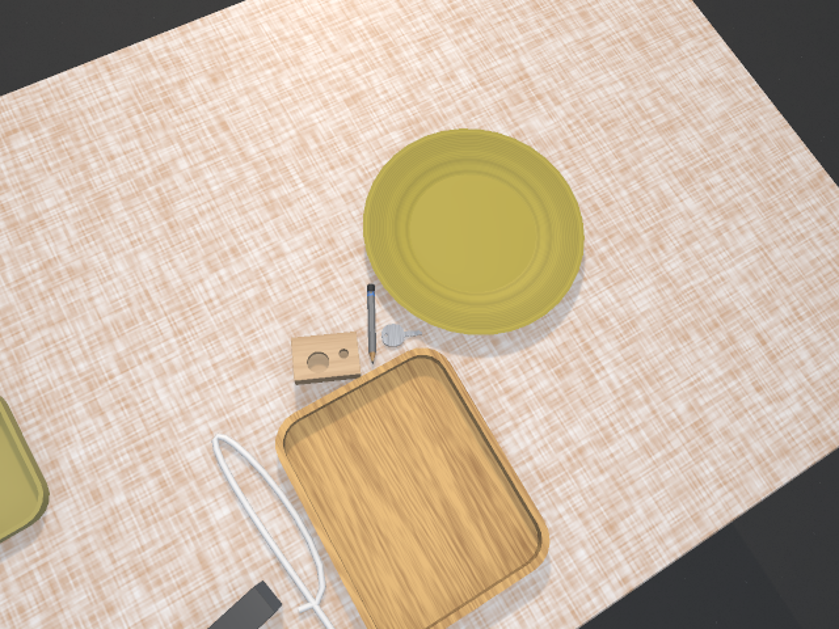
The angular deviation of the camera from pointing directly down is 18 degrees.
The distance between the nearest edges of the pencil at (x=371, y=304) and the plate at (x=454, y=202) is 0.011 m.
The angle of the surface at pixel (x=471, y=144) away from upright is 78 degrees.
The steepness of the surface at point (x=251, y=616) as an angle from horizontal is 0 degrees.
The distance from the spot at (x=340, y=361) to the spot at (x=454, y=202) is 0.227 m.
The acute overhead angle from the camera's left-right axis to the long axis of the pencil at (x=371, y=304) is 87 degrees.
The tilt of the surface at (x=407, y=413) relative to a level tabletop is 0 degrees.
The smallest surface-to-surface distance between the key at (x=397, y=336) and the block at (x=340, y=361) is 0.027 m.
